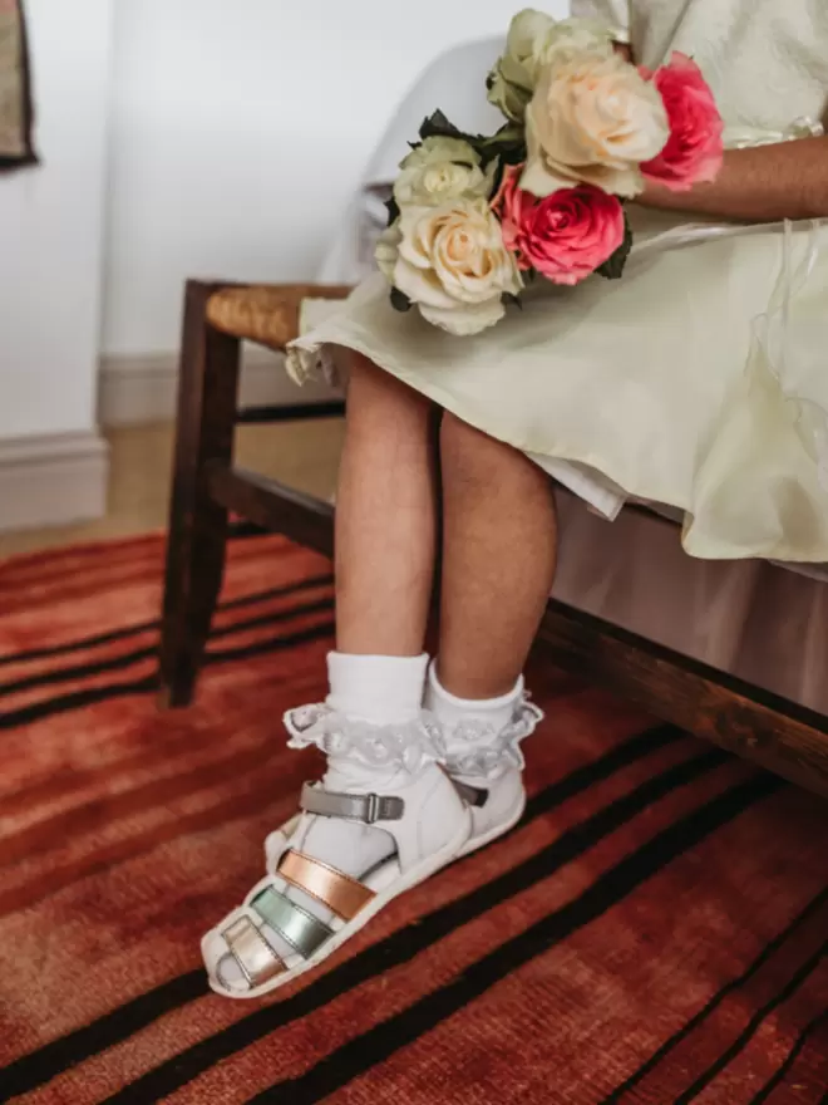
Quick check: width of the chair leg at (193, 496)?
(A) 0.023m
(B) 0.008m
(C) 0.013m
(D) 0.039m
(D) 0.039m
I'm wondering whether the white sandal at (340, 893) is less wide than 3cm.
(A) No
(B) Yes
(A) No
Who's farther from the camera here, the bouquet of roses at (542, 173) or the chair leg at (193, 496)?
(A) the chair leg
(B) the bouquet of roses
(A) the chair leg
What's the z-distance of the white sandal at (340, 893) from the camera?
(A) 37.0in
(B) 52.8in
(A) 37.0in
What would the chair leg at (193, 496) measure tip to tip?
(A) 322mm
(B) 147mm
(A) 322mm
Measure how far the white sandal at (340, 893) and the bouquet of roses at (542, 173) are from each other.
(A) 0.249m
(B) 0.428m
(B) 0.428m
